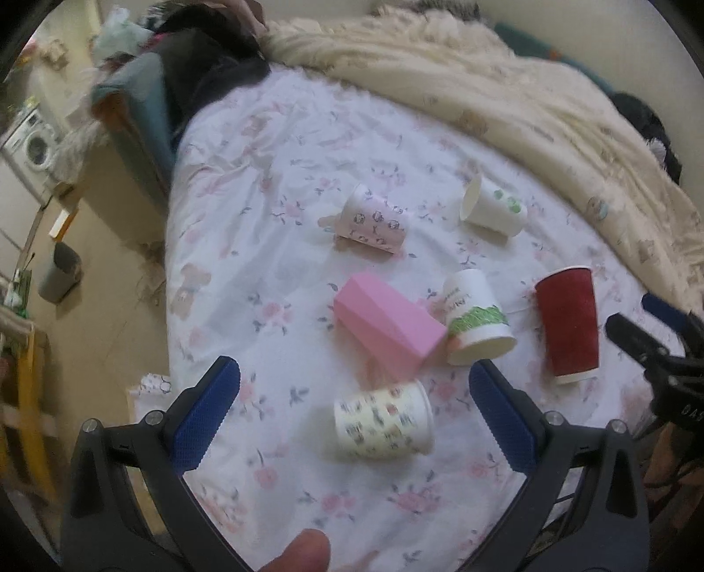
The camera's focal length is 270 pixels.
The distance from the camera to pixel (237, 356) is 24.1 centimeters.
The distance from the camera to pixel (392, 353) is 21.7 centimeters.
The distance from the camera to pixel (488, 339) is 21.0 centimeters.
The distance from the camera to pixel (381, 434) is 17.4 centimeters.
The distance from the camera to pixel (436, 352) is 26.5 centimeters.
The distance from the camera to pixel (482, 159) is 40.2 centimeters.
